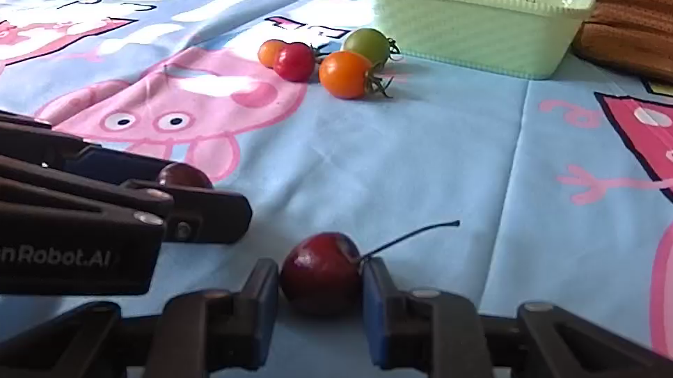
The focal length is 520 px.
the orange-red tomato seen at <342, 74> how wide
~2.9 cm
How far is it from the green fruit seen at <369, 42> over to the orange-red tomato seen at <342, 74>?
~4.6 cm
